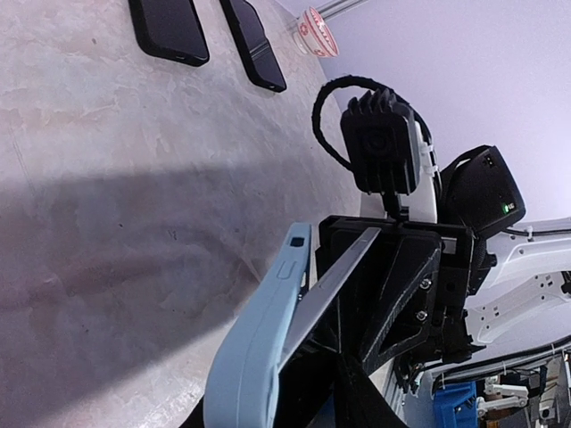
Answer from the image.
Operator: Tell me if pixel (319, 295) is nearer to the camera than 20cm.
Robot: yes
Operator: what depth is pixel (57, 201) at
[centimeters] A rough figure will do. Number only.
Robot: 12
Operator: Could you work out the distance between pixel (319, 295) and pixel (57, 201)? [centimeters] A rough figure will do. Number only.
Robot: 12
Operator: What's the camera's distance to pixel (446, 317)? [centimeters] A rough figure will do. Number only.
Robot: 18
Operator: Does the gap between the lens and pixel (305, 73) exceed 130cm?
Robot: no
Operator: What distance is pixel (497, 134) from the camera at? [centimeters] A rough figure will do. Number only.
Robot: 58
